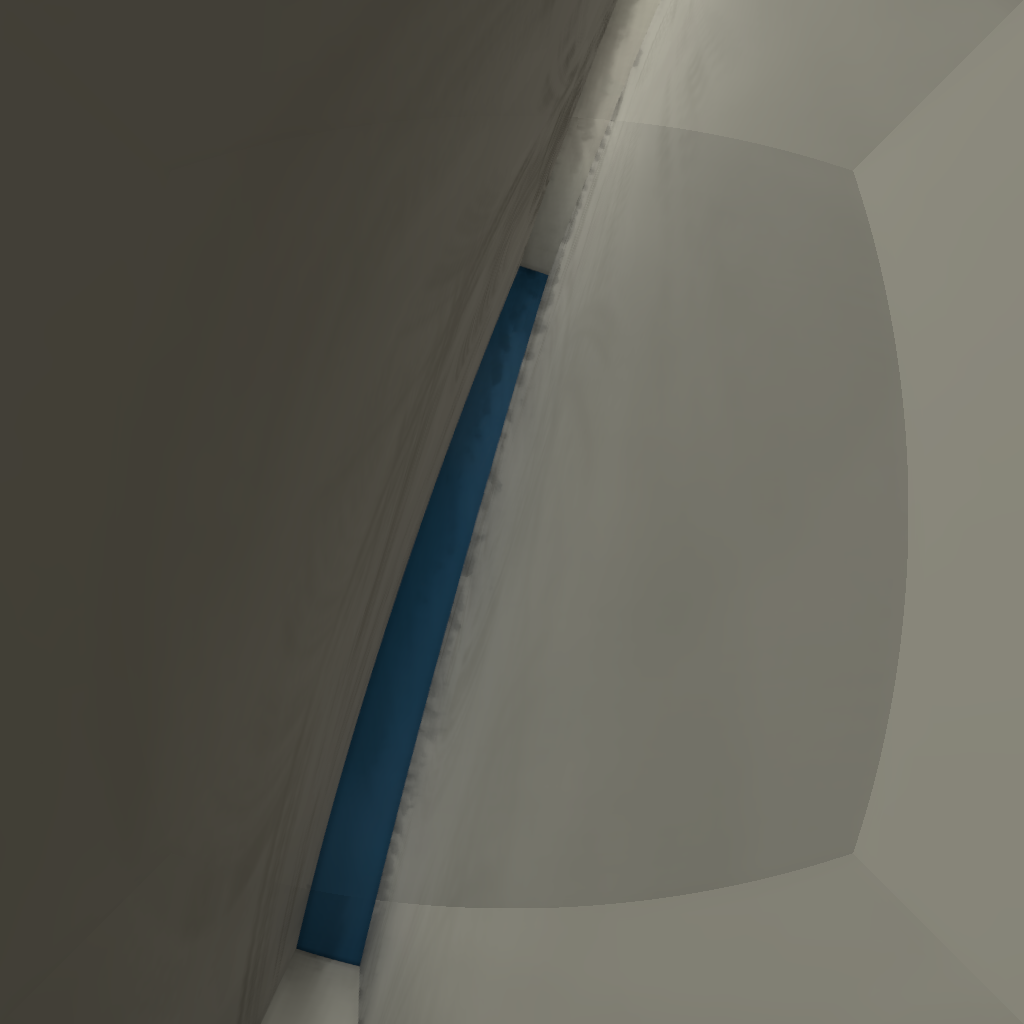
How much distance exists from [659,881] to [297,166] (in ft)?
0.758

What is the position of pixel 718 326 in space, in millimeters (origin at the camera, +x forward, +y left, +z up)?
(182, -83, 74)

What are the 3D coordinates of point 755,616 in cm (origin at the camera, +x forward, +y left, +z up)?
(11.1, -5.9, -2.5)

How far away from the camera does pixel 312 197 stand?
0.143 meters

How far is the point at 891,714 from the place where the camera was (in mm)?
62

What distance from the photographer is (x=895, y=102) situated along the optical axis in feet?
0.256

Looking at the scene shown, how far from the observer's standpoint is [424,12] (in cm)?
13.6

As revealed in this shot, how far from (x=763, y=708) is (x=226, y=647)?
21.6 cm

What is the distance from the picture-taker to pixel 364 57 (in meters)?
0.120

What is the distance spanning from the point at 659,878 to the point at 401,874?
71.6 cm

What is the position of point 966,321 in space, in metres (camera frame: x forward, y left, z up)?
(0.062, -0.084, 0.035)

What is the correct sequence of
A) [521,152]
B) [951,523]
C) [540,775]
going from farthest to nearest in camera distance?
[521,152]
[540,775]
[951,523]

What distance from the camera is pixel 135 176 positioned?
0.211 ft

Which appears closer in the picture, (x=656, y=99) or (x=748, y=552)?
(x=748, y=552)

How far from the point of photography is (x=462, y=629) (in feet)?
2.840

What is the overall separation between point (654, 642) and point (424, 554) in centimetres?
134.0

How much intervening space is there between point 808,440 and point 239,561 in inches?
8.42

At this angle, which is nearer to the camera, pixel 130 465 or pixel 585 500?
pixel 130 465

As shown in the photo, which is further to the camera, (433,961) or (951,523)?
(433,961)

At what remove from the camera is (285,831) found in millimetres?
454

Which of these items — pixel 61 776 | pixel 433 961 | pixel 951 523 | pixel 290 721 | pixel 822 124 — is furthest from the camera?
pixel 290 721

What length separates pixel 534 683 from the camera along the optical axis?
290mm

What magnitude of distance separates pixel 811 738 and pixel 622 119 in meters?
1.454
